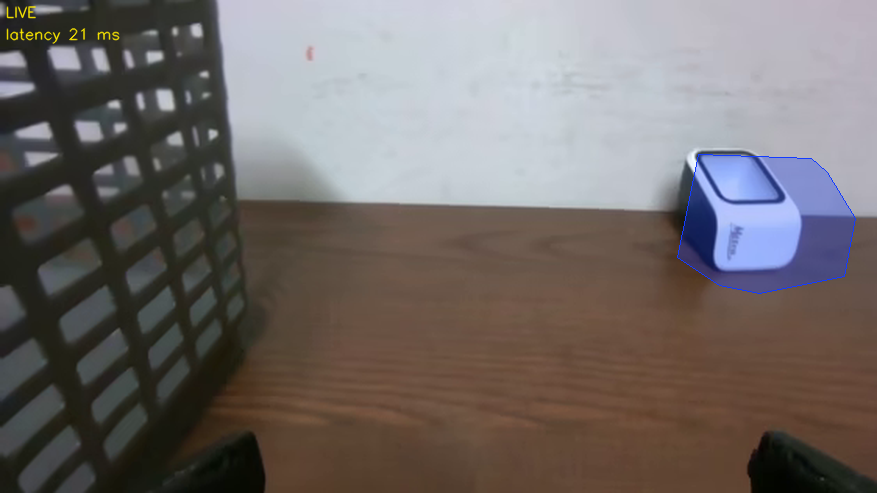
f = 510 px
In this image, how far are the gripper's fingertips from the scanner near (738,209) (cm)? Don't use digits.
Forty-four centimetres

